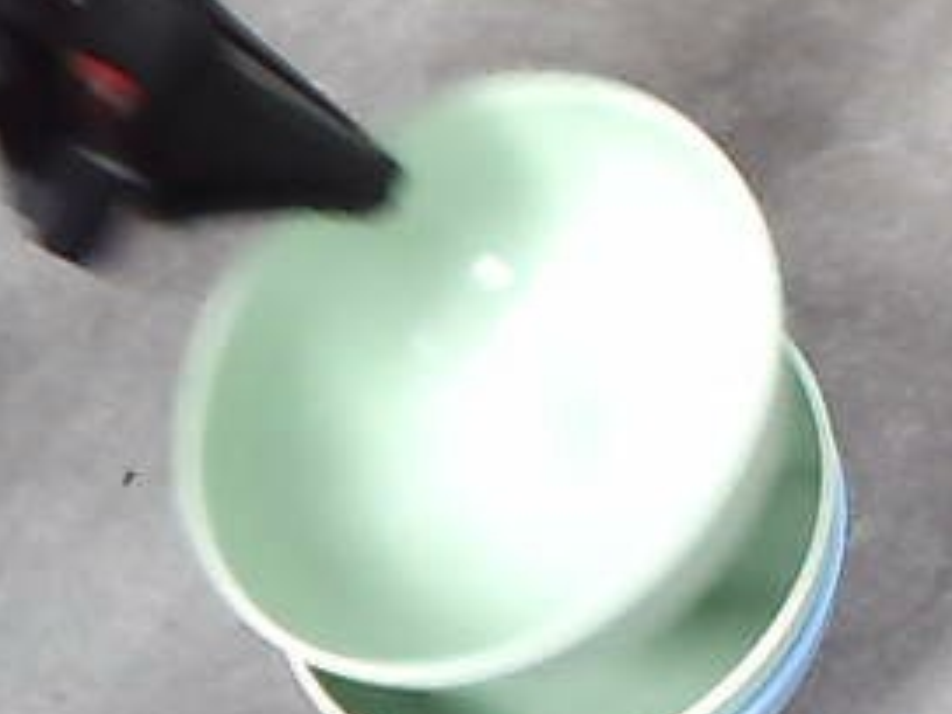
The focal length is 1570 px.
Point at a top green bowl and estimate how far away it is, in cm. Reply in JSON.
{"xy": [481, 435], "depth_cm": 36.1}
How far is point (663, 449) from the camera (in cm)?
34.8
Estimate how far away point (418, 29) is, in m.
0.54
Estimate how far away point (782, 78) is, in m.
0.49
